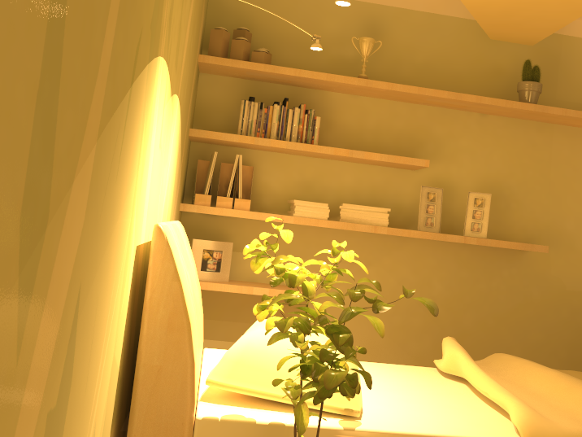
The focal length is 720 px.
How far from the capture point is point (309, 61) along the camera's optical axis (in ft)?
13.8

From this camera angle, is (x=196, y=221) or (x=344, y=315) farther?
(x=196, y=221)

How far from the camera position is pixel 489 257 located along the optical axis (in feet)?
14.2

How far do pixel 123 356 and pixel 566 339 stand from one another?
10.6 feet

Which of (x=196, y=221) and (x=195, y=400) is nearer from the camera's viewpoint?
(x=195, y=400)

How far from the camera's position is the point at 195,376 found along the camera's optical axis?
201 cm

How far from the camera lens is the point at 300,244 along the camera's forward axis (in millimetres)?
4220

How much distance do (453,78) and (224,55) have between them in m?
1.40

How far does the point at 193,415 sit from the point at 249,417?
0.51ft

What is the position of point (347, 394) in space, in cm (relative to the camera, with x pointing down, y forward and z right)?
(34, 141, 11)

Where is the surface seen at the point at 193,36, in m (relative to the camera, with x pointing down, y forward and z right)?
(-0.81, 3.20, -0.43)

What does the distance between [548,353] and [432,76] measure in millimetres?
1840

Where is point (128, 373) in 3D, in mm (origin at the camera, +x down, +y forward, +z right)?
(463, 2206, -483)

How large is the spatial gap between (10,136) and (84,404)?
82 cm

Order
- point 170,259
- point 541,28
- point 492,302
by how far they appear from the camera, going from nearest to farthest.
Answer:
point 170,259 < point 541,28 < point 492,302

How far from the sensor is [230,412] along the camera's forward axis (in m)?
2.07

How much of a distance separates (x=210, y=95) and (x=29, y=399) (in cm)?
336

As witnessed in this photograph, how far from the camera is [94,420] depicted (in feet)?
5.18

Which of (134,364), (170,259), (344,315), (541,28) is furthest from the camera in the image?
(541,28)

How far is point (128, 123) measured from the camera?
152 cm

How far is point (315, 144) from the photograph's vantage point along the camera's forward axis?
3971 mm

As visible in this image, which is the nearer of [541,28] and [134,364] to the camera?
[134,364]

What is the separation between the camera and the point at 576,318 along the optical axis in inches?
173
